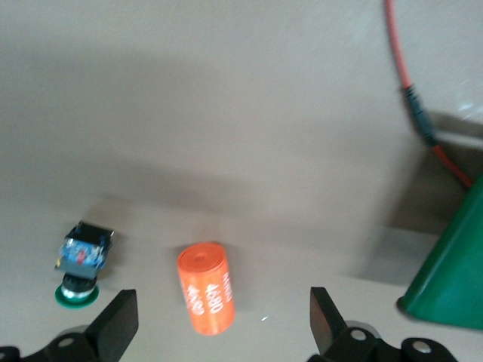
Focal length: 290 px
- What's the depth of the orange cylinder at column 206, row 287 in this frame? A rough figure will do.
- Roughly 27 centimeters.
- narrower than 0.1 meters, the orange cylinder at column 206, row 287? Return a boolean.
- True
